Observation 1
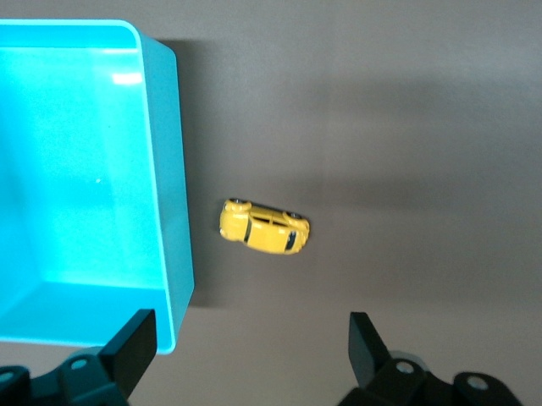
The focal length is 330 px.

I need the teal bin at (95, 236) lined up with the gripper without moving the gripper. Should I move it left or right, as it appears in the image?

right

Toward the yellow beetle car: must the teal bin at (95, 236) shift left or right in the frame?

right

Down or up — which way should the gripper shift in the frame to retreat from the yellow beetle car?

down

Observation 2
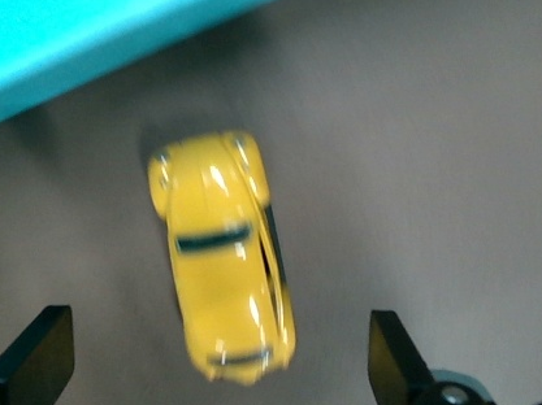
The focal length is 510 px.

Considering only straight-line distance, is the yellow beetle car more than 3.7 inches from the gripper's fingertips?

No

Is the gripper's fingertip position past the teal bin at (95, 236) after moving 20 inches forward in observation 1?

Yes

